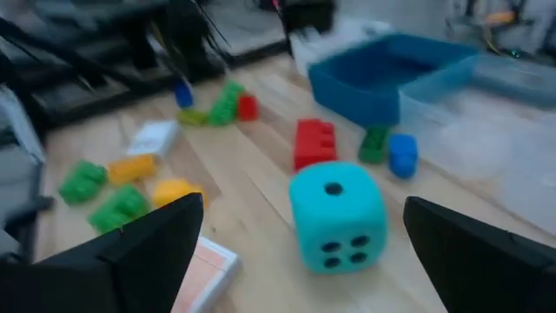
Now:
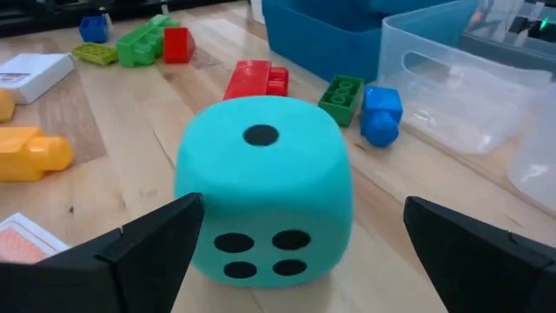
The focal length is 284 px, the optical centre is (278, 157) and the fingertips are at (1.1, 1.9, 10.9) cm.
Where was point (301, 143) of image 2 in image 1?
[355, 191]
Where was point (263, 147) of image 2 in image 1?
[336, 196]
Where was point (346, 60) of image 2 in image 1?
[374, 114]
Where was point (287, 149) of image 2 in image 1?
[349, 196]
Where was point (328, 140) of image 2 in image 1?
[369, 188]
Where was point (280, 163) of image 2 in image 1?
[345, 202]
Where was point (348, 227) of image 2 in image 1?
[383, 233]
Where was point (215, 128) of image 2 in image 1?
[308, 184]
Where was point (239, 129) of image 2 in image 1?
[321, 186]
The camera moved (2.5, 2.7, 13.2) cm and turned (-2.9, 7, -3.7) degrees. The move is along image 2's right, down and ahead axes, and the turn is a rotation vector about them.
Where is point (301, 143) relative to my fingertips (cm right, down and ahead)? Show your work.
Match in image 1: (355, 191)
Lens distortion: small
Without the rotation = (355, 191) rotated by (2.9, -7, 3.7) degrees = (317, 179)
Parallax in y = 179 - 143 = 36 px
Pixels from centre = 179 - 157 = 22 px
Depth = (focal length × move down - pixels from centre × move ahead) / parallax = (284 × 2.7 - 22 × 13.2) / 36 = (766.8 - 290.4) / 36 = 476.4 / 36 = 13.2 cm
Right of the camera = (x - centre x) × depth / focal length = (301 - 278) × 13.2 / 284 = 1.1 cm
Down from the camera = (y - centre y) × depth / focal length = (143 - 157) × 13.2 / 284 = -0.7 cm
From the fingertips = (right, down, depth) - fingertips = (1.1, -0.7, 13.2) - (1.1, 1.9, 10.9) = (0.0, -2.6, 2.3) cm
Between the fingers? no
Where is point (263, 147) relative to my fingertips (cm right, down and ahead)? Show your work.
Match in image 1: (336, 196)
Lens distortion: small
Without the rotation = (336, 196) rotated by (2.9, -7, 3.7) degrees = (298, 183)
Parallax in y = 183 - 147 = 36 px
Pixels from centre = 183 - 157 = 26 px
Depth = (focal length × move down - pixels from centre × move ahead) / parallax = (284 × 2.7 - 26 × 13.2) / 36 = (766.8 - 343.2) / 36 = 423.6 / 36 = 11.8 cm
Right of the camera = (x - centre x) × depth / focal length = (263 - 278) × 11.8 / 284 = -0.6 cm
Down from the camera = (y - centre y) × depth / focal length = (147 - 157) × 11.8 / 284 = -0.4 cm
From the fingertips = (right, down, depth) - fingertips = (-0.6, -0.4, 11.8) - (1.1, 1.9, 10.9) = (-1.7, -2.3, 0.9) cm
Between the fingers? no
